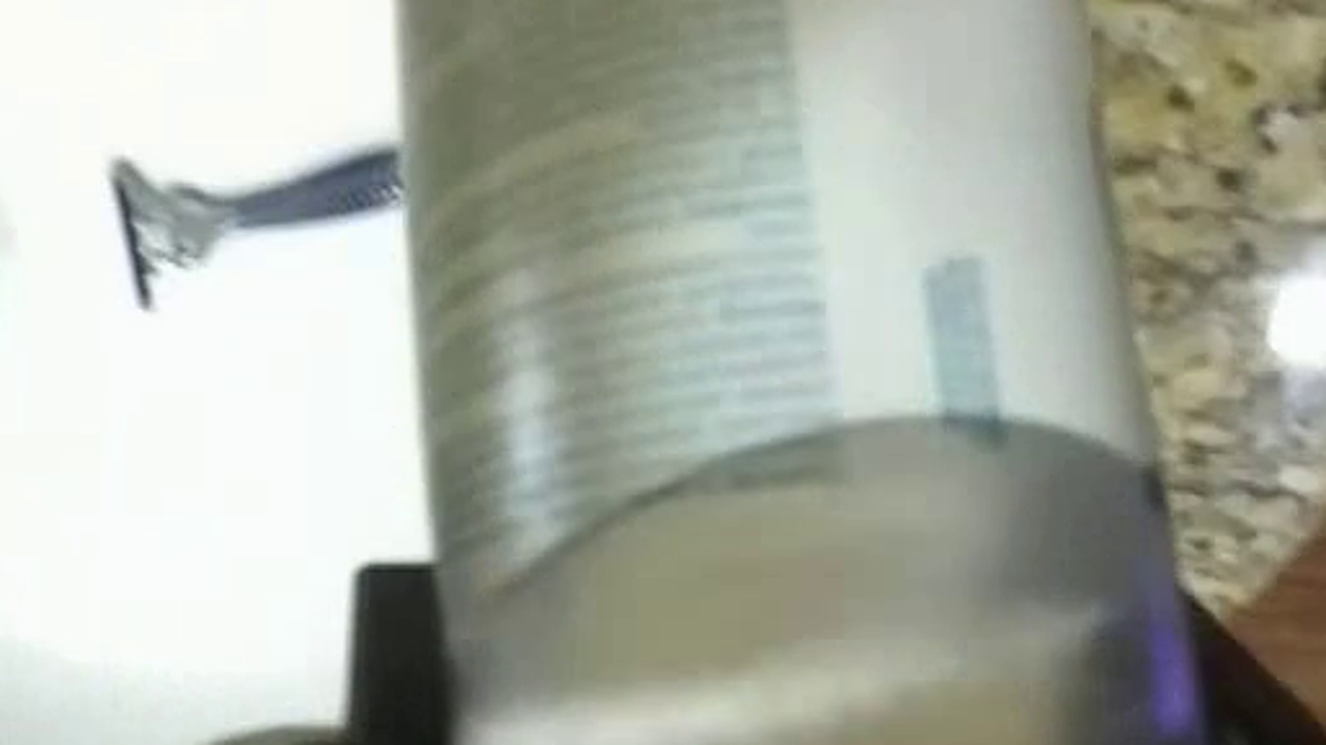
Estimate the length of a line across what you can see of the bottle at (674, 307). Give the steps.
Physical size ≈ 5.3 cm
Edges: (419, 329), (1121, 270)
Size in the image = √((1121 - 419)² + (329 - 270)²) = 704 px
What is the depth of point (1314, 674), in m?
2.244
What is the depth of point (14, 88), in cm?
33.5
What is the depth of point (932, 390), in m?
0.128
